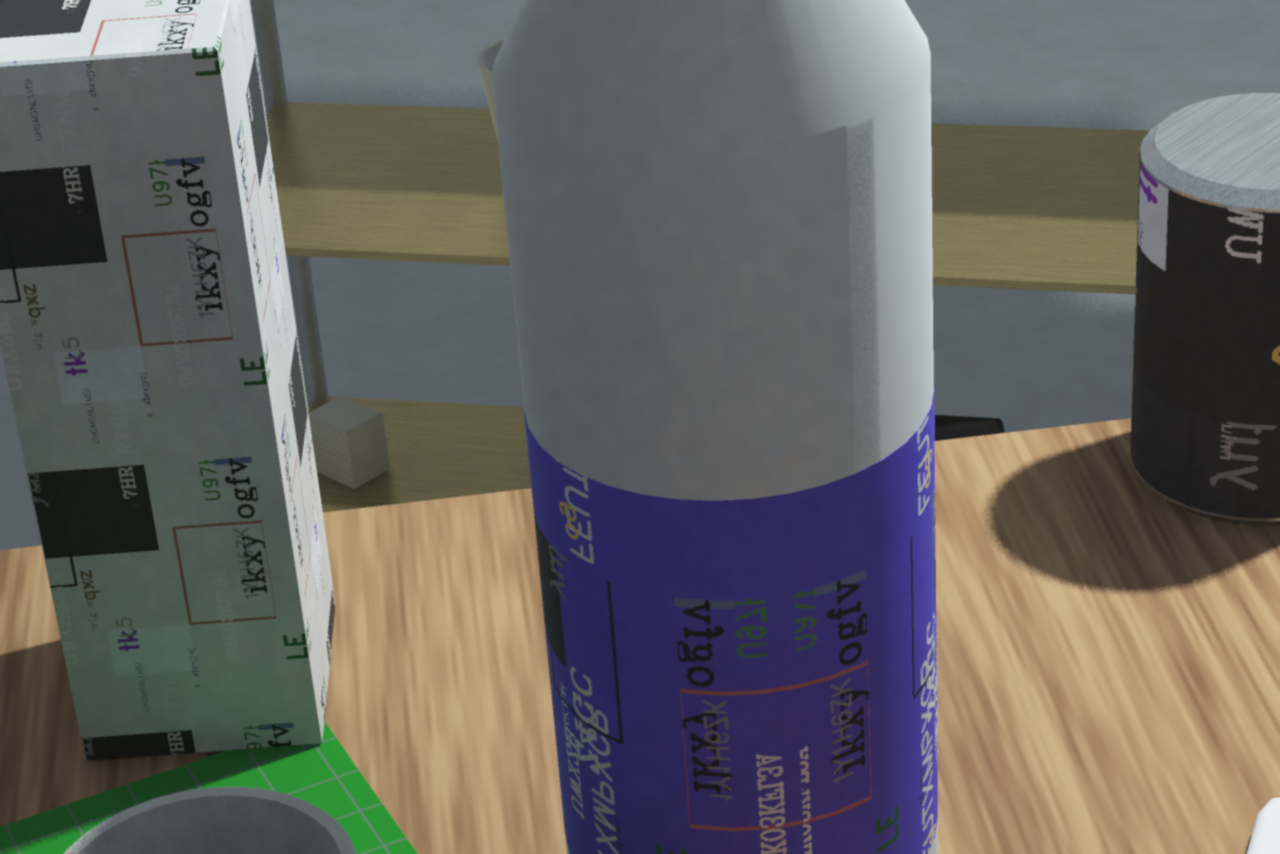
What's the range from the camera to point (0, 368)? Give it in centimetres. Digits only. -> 272.6
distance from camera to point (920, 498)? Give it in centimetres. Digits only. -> 58.4
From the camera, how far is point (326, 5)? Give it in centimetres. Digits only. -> 351.1
